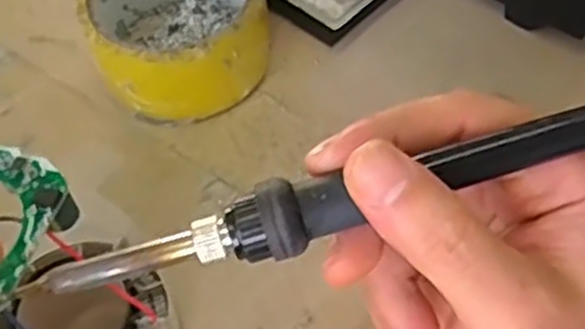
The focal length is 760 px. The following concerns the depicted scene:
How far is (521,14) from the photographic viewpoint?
1.272 feet

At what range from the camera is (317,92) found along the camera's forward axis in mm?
377

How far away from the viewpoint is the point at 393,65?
1.267 ft

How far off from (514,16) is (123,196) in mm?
217

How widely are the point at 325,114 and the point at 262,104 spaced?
3.2 centimetres

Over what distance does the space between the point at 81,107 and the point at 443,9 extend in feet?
0.634

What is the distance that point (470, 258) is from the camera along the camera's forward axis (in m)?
0.198

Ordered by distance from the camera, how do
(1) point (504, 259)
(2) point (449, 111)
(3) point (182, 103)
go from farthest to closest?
1. (3) point (182, 103)
2. (2) point (449, 111)
3. (1) point (504, 259)

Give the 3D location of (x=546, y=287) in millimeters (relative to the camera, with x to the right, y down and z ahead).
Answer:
(70, 34, 206)

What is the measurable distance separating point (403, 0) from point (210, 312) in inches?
7.74

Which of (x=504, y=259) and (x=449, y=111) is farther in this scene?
(x=449, y=111)

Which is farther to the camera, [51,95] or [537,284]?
[51,95]

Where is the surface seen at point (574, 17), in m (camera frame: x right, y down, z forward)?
(0.139, -0.072, 0.365)

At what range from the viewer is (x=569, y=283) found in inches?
8.42

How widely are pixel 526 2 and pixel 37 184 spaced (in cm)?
25.7

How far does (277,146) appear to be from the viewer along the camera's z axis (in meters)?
0.361

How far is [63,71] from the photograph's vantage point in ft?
1.300

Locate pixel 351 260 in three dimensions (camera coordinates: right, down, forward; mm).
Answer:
(17, 28, 222)

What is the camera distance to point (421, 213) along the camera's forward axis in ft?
0.649

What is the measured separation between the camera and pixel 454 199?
0.201 meters

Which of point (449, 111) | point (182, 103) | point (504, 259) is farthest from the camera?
point (182, 103)
